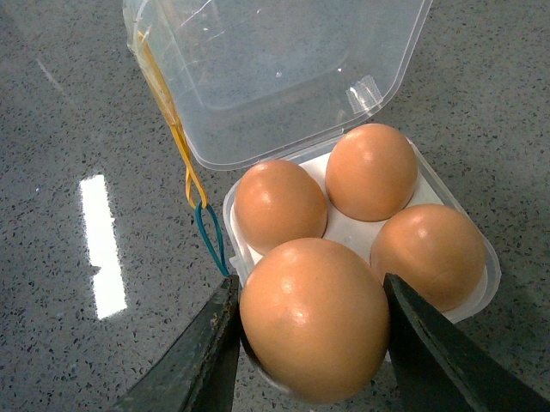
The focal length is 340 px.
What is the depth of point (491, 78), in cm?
23.4
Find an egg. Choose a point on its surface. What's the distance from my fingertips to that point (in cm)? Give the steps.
Where the fingertips would meet: at (302, 287), depth ≈ 10.0 cm
Egg: at (315, 313), depth ≈ 7.7 cm
Ahead = object depth - fingertip depth = 7.7 - 10.0 = -2.3 cm
Right of the fingertips ≈ 0.1 cm
Down from the fingertips ≈ 0.1 cm
Distance = √(ahead² + right² + down²) = √((-2.3)² + 0.1² + 0.1²) = 2.3 cm
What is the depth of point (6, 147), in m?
0.260
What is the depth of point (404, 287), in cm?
9.2
